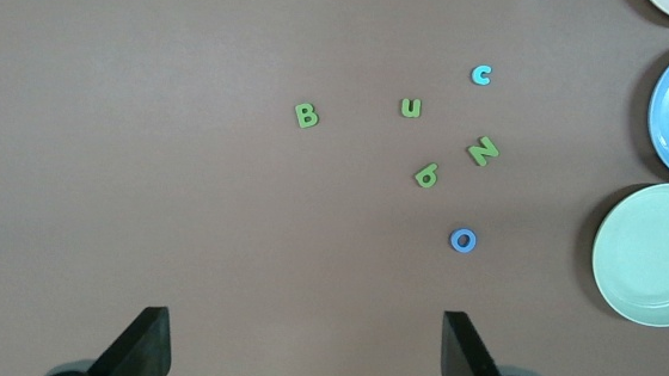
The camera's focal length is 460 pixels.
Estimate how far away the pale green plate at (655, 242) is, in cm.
63.5
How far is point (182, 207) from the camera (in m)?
0.638
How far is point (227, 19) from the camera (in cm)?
60.8
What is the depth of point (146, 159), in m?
0.630
